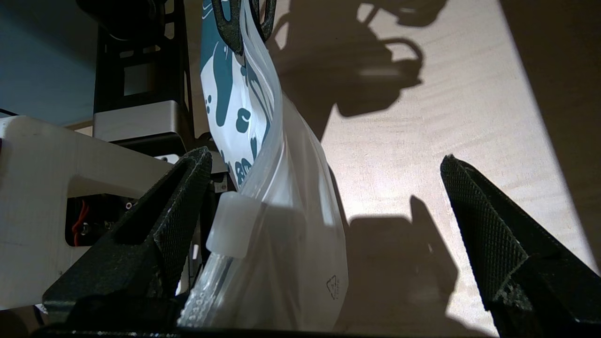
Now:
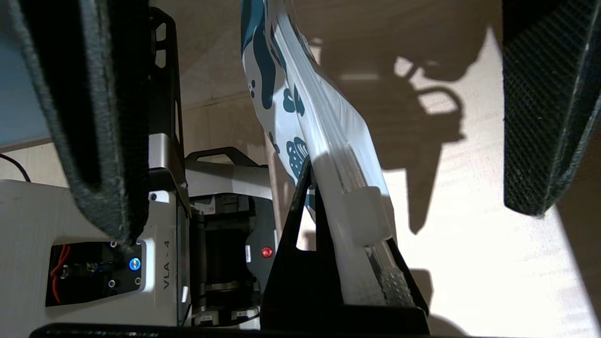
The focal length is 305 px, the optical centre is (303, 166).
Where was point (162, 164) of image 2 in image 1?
[172, 129]
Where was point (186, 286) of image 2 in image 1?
[196, 244]
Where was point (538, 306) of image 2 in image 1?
hidden
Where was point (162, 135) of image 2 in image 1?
[172, 102]
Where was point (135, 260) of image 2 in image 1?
hidden
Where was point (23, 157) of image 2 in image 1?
hidden
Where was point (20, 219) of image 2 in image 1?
[41, 154]
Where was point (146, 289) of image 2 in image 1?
hidden
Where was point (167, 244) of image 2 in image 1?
hidden
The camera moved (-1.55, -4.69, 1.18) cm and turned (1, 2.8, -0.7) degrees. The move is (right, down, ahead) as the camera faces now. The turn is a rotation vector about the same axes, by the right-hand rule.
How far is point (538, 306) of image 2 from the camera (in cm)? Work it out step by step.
In image 1: hidden, so can't triangulate
Estimated depth ≈ 20.4 cm
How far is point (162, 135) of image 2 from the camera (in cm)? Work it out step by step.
In image 1: (172, 102)
Lens distortion: small
Corrected for the turn = (172, 102) rotated by (-1, -2.8, 0.7) degrees = (155, 104)
Parallax in y = 104 − 135 = -31 px
Pixels from centre = 104 − 166 = -62 px
Depth = (focal length × move down − pixels from centre × move ahead) ÷ parallax = (305 × (-4.69) − (-62) × 1.18) ÷ (-31) = (-1430.45 − (-73.16)) ÷ (-31) = -1357.29 ÷ (-31) = 43.8 cm
